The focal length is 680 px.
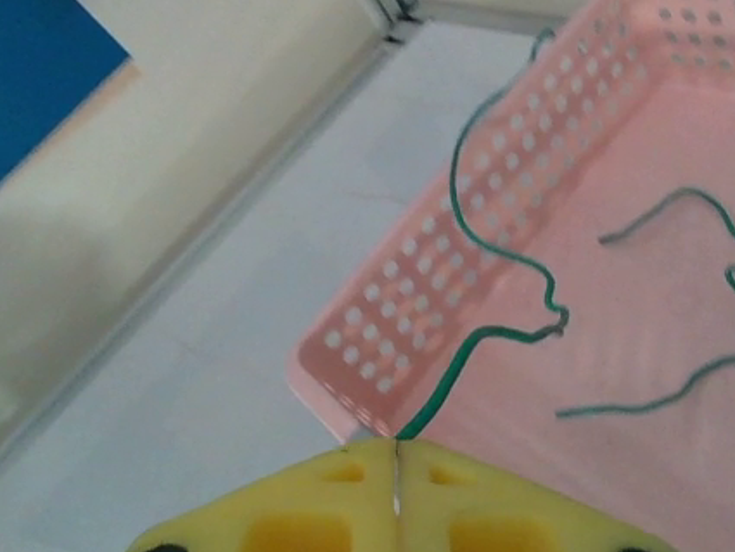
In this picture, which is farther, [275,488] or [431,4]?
[431,4]

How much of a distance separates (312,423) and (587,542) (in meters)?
0.35

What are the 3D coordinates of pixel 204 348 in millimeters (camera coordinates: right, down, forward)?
(-118, 52, 503)

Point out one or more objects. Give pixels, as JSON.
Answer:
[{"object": "green cable", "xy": [455, 179]}]

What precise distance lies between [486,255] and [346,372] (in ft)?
0.33

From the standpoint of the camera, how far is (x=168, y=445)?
1.524 ft

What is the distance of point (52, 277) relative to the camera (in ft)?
2.02

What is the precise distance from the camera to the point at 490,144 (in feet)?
1.15

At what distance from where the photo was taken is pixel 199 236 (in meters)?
0.63

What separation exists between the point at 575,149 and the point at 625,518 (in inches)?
7.90

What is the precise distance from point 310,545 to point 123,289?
62.3 cm

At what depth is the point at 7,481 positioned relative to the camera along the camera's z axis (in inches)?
21.21

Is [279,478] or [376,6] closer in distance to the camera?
[279,478]

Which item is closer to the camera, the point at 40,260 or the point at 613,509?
the point at 613,509

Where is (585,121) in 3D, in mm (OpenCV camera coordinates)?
(126, -89, 382)

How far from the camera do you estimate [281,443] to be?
1.349ft

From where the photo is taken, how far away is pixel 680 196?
352 mm

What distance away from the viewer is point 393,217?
1.556 feet
